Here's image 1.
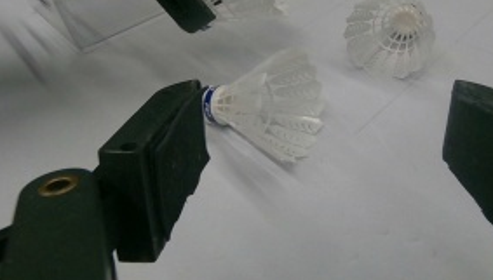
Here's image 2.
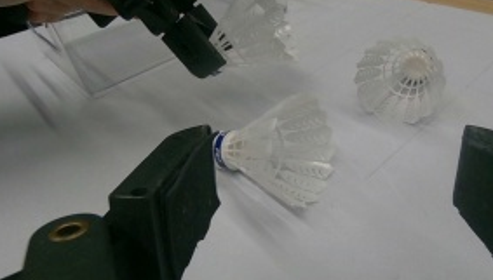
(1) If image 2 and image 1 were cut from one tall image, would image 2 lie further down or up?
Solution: up
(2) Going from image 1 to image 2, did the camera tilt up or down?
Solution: up
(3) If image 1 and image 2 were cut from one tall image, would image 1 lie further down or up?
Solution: down
